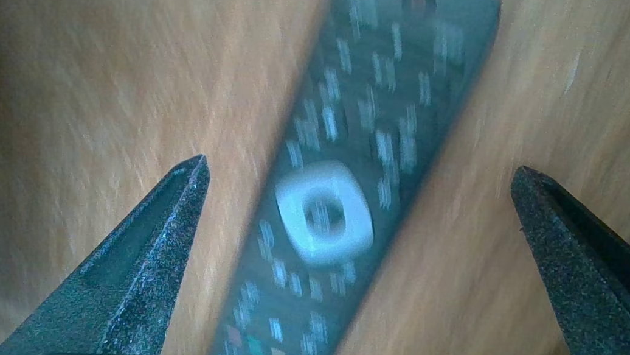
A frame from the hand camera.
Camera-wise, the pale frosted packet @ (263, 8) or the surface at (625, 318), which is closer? can't see any pale frosted packet
